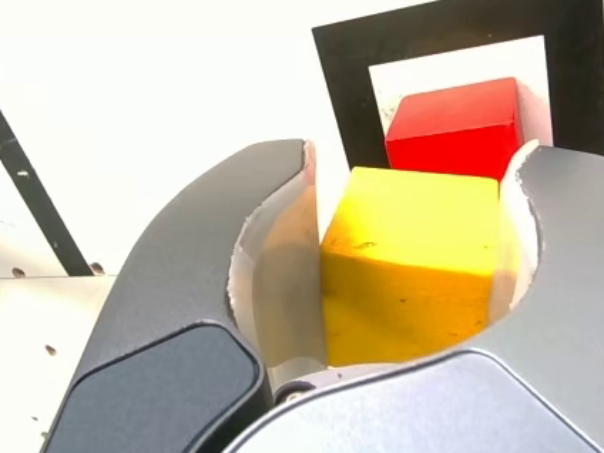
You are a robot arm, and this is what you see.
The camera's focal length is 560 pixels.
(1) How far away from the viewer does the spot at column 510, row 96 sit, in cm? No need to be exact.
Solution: Around 18 centimetres
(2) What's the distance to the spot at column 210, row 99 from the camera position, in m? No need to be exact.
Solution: Around 0.23 metres
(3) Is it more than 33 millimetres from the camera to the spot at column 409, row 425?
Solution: Yes
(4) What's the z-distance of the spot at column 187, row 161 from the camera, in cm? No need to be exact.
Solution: Around 26 centimetres
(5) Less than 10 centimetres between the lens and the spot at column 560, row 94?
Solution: No
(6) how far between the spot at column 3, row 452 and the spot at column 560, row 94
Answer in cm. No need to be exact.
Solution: Around 54 centimetres
